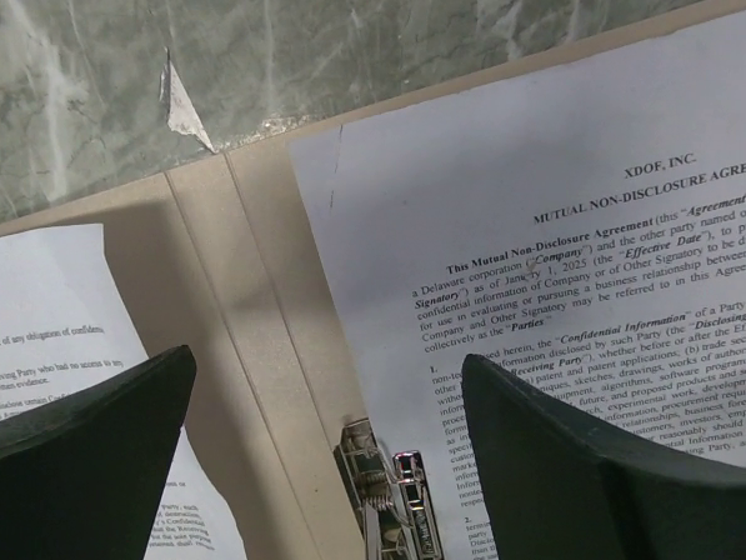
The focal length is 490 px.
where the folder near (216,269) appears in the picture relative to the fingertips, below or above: above
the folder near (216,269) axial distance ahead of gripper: 32 millimetres
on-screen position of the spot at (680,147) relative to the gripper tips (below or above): above
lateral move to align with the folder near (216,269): left: 37 millimetres
